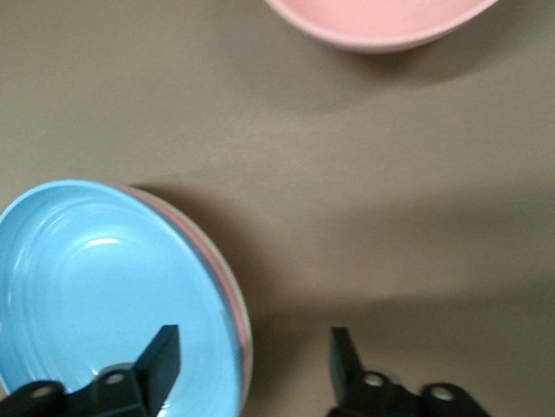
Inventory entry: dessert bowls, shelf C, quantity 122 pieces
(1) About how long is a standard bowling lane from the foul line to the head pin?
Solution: About 18 metres (60 feet)
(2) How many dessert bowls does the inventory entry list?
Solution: The entry lists 122 pieces.
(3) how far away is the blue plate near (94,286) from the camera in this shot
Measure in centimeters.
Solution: about 24.7 cm
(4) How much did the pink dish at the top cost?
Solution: Can't tell from the photo
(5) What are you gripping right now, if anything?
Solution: I'm not gripping anything, as my jaws are open and apart.
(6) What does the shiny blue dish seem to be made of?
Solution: Probably plastic
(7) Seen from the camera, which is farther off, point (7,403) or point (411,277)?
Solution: point (411,277)
